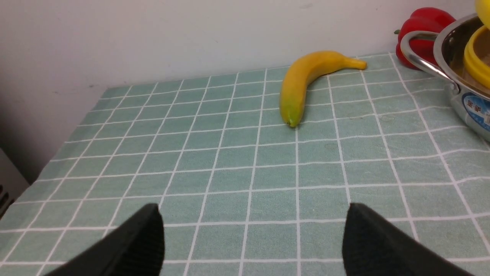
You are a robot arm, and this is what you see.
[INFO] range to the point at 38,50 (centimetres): 60
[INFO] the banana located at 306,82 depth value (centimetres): 46
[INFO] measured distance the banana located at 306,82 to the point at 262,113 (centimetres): 7
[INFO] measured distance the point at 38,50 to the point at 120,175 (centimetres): 34
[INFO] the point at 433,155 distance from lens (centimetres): 35
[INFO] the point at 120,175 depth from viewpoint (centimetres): 42
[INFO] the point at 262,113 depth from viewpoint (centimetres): 47
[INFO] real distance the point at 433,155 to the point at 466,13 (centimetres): 28
